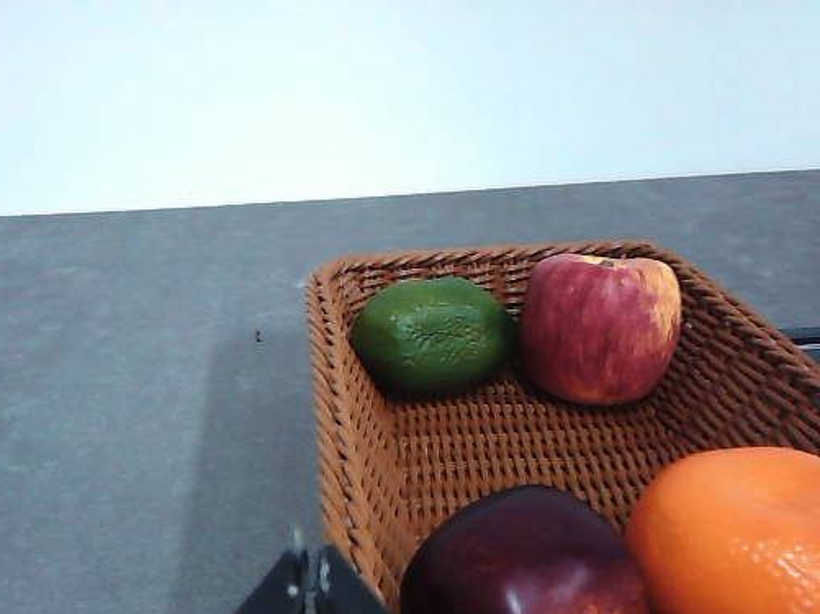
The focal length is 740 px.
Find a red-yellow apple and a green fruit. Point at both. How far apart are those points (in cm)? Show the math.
Red-yellow apple: at (599, 318), depth ≈ 32.9 cm
Green fruit: at (436, 334), depth ≈ 35.3 cm
Difference across the image ≈ 6.8 cm
Depth difference = 35.3 − 32.9 = 2.4 cm
Total distance = √(difference across the image² + depth difference²) = √(6.8² + 2.4²) = 7.2 cm
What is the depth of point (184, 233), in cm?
66.5
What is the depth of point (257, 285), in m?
0.553
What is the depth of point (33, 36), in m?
0.649
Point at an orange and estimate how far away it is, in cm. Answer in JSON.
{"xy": [724, 531], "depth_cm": 21.2}
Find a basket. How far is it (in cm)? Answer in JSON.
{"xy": [400, 462], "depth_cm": 33.6}
